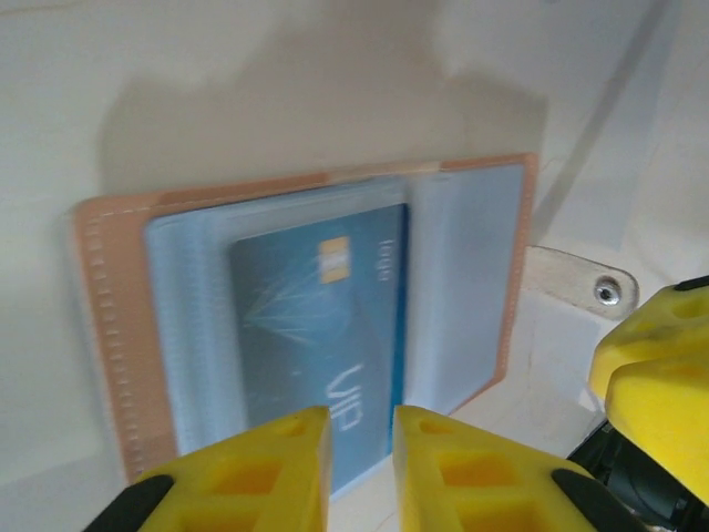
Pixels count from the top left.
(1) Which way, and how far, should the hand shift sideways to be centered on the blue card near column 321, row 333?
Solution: Left 0.010 meters
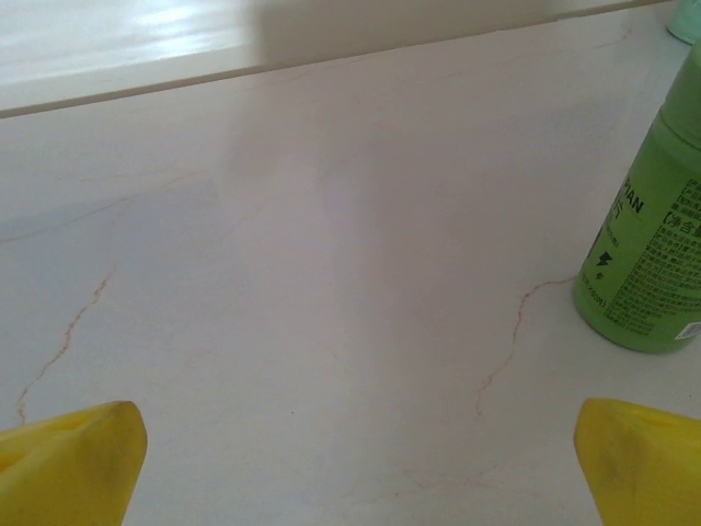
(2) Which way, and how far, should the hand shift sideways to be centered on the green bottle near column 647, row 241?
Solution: Right 0.098 meters
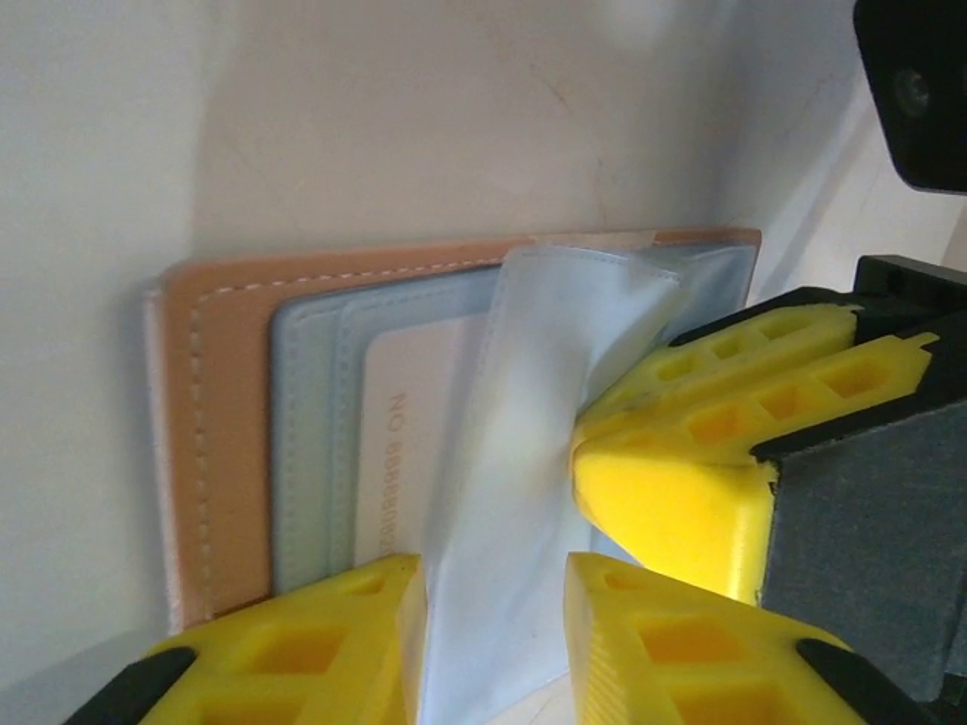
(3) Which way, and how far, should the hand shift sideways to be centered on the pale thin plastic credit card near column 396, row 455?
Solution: Left 0.015 meters
